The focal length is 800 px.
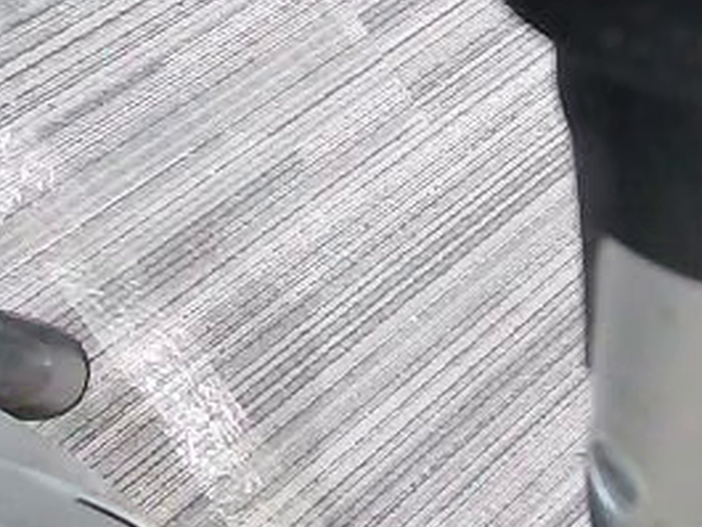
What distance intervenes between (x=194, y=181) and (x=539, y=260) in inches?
11.81

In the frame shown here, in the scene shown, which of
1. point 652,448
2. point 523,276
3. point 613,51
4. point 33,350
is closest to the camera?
point 613,51

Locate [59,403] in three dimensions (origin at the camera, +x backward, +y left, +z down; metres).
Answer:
(-0.542, 0.197, 0.093)

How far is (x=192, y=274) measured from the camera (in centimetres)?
58.1

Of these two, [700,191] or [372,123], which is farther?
[372,123]

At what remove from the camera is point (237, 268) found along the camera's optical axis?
1.945 feet

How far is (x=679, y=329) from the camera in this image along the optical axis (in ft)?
0.240

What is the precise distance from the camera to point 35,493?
20.7 cm

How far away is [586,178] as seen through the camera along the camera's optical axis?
7.3 cm

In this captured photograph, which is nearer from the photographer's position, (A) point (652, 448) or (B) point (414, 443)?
(A) point (652, 448)

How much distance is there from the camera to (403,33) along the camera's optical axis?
2.106 feet

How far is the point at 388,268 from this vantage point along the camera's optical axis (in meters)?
0.638

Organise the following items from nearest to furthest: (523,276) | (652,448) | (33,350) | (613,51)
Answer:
(613,51)
(652,448)
(33,350)
(523,276)

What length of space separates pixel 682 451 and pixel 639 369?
0.011m

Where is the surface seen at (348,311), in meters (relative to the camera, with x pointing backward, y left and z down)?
(-0.627, 0.003, 0.035)

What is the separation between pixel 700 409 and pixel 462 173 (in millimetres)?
593

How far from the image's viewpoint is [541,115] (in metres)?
0.689

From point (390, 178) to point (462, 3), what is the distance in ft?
0.544

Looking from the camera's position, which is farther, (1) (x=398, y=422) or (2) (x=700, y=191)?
(1) (x=398, y=422)

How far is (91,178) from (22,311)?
101 mm

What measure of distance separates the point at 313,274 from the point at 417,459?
0.545ft

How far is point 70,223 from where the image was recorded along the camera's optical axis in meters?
0.550

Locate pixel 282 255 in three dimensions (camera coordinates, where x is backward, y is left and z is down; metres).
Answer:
(-0.605, 0.053, -0.007)
